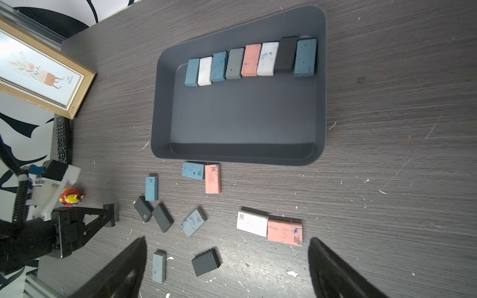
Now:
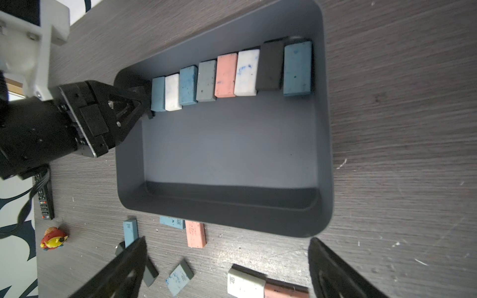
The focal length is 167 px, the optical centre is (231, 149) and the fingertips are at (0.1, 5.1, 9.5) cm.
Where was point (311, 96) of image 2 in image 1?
[314, 77]
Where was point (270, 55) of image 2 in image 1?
[286, 46]
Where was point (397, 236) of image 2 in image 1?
[368, 175]
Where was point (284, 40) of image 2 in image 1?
[297, 37]
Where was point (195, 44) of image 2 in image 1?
[228, 35]
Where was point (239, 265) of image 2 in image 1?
[248, 207]
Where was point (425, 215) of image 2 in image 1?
[386, 159]
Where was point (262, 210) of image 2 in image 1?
[271, 160]
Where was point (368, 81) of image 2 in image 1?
[353, 69]
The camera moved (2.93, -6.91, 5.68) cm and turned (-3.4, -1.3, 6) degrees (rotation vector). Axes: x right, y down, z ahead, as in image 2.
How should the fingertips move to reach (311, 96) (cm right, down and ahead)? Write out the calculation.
In image 1: (314, 77)
Lens distortion: small, but non-square pixels can throw off triangulation
Estimated depth ≈ 16.6 cm
Right of the camera ≈ 8.0 cm
Down from the camera ≈ -4.9 cm
From the fingertips = (right, down, depth) − fingertips = (8.0, -4.9, 16.6) − (0.1, 5.1, 9.5) = (7.9, -10.0, 7.1) cm
Would the fingertips close on that exact spot? no
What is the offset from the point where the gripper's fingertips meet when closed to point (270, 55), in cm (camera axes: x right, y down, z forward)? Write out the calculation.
In image 1: (286, 46)
Lens distortion: small, but non-square pixels can throw off triangulation
Estimated depth ≈ 17.3 cm
Right of the camera ≈ 4.0 cm
Down from the camera ≈ -9.1 cm
From the fingertips = (right, down, depth) − fingertips = (4.0, -9.1, 17.3) − (0.1, 5.1, 9.5) = (3.9, -14.2, 7.8) cm
Would the fingertips close on that exact spot? no
